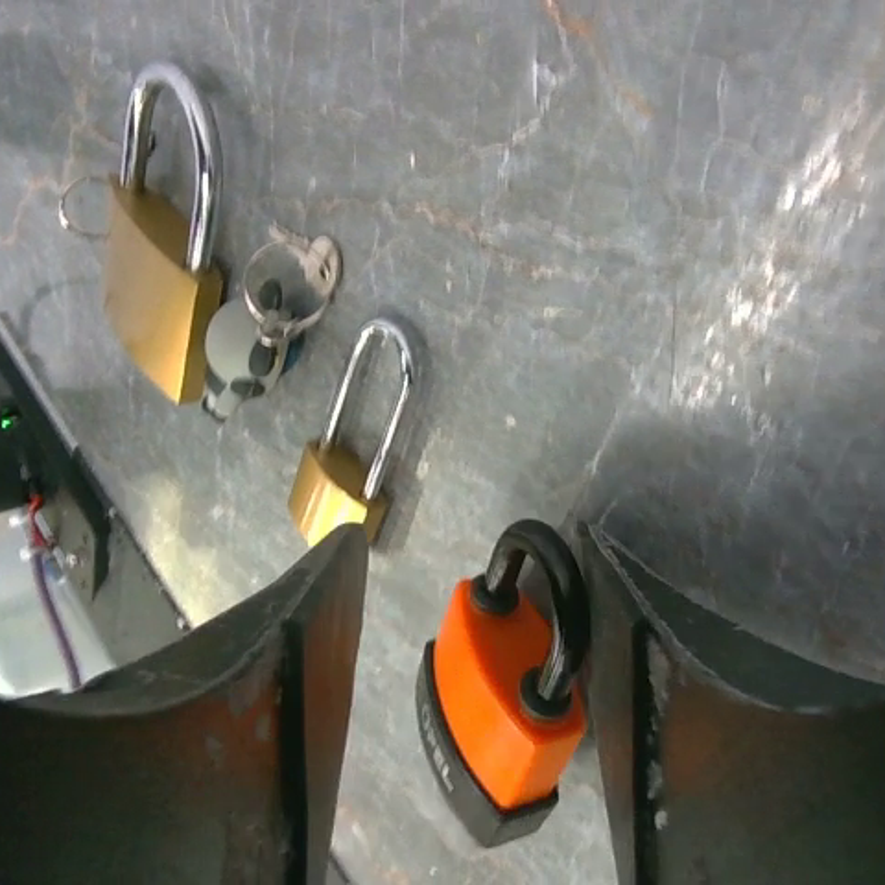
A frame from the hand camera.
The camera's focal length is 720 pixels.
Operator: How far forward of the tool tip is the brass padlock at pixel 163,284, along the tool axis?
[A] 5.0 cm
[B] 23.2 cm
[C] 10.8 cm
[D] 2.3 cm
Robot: C
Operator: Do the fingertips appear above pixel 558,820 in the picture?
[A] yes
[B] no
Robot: A
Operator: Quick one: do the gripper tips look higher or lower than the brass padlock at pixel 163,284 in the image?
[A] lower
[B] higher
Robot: A
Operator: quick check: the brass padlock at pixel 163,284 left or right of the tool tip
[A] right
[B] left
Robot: B
